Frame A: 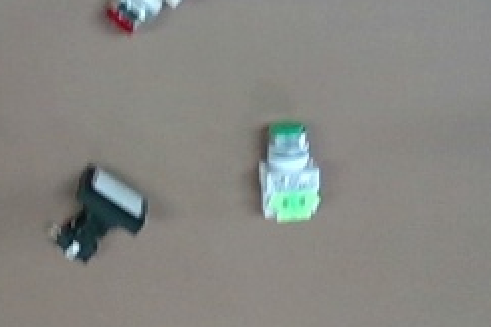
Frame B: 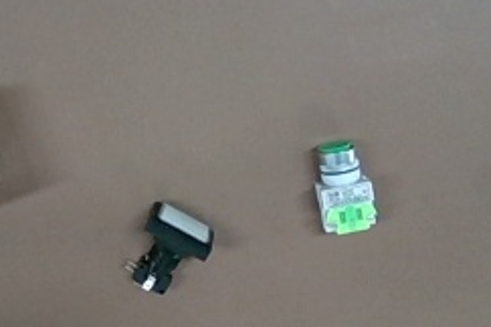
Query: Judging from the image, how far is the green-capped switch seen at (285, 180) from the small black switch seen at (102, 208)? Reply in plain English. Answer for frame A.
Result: Approximately 12.6cm.
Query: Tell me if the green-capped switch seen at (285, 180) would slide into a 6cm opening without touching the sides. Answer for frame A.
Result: Yes.
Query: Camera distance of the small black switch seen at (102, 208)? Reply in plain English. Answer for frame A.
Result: 52.1cm, roughly.
